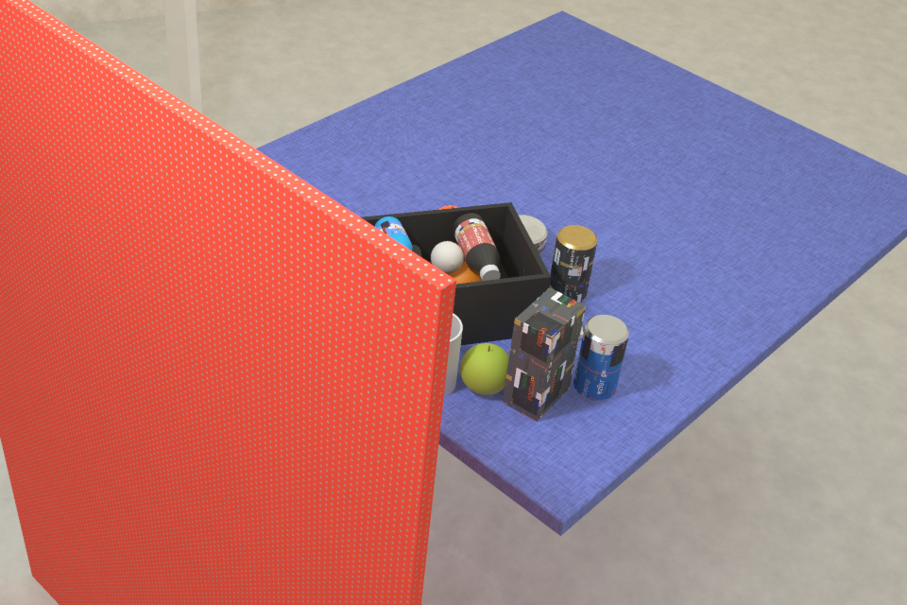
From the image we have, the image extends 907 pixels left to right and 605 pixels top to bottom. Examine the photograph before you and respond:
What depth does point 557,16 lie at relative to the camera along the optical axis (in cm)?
279.8

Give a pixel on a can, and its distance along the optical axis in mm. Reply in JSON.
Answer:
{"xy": [573, 261], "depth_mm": 1931}

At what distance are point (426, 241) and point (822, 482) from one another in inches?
52.09

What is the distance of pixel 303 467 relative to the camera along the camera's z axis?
54.84 inches

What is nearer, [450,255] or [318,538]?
[318,538]

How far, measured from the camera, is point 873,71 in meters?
4.39

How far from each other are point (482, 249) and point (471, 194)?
351 millimetres

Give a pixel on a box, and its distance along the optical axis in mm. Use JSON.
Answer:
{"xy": [542, 354], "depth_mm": 1699}

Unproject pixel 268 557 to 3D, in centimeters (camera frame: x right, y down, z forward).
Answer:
(-24.2, 33.3, 157.3)

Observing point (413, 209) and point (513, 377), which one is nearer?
point (513, 377)

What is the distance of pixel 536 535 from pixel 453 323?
96.8 centimetres

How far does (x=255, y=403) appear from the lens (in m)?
1.41

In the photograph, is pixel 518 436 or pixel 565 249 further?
pixel 565 249

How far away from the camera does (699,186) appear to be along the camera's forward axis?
2299mm

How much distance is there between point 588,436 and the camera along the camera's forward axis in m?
1.77

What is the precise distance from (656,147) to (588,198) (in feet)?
0.81

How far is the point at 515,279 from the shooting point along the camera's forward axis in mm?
1842

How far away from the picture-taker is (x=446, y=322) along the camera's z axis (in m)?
1.10

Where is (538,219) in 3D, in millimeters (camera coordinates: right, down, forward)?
(149, -145, 2112)
